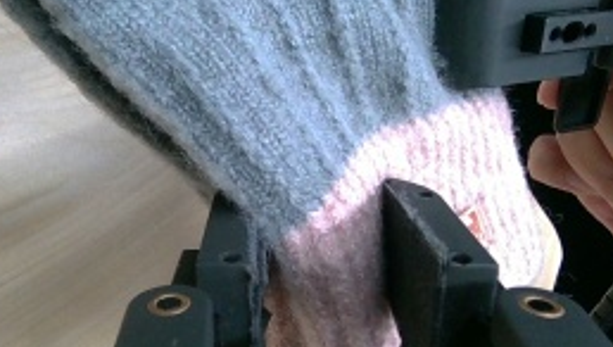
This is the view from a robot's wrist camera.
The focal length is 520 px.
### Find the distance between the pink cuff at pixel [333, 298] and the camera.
0.09m.

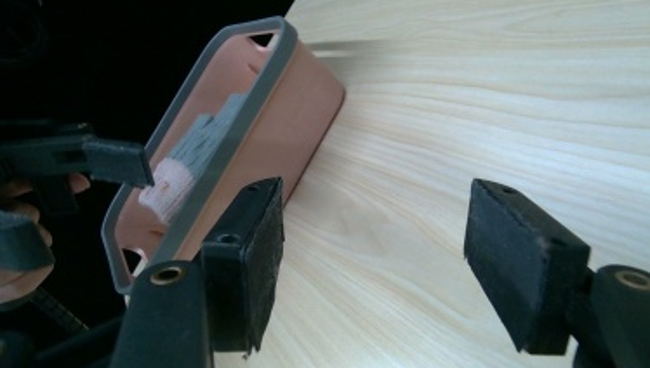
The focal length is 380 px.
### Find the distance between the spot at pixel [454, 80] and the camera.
0.28m.

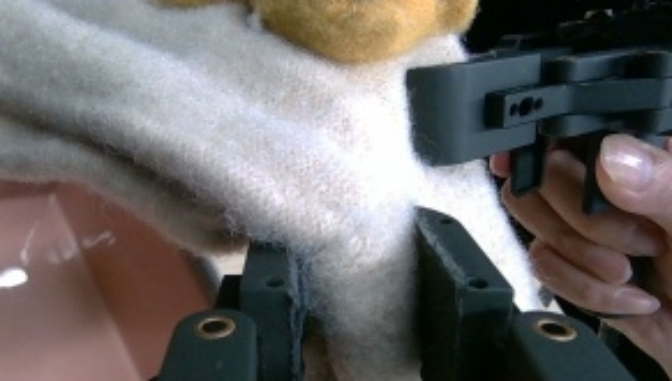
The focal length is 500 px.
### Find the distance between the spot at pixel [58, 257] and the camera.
0.26m.

